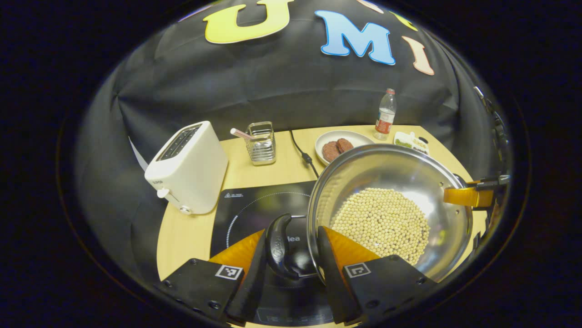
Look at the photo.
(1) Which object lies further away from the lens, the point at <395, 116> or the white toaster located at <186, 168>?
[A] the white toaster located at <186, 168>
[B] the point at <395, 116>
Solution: [B]
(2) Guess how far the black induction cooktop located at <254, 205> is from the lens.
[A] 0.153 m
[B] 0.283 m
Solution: [B]
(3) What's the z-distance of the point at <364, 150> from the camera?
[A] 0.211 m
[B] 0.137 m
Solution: [A]
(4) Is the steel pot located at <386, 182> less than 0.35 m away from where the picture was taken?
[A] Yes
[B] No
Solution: [A]
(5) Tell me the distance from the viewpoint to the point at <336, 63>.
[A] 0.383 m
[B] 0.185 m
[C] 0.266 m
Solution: [A]
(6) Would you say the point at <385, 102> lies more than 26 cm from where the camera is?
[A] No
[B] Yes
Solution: [B]
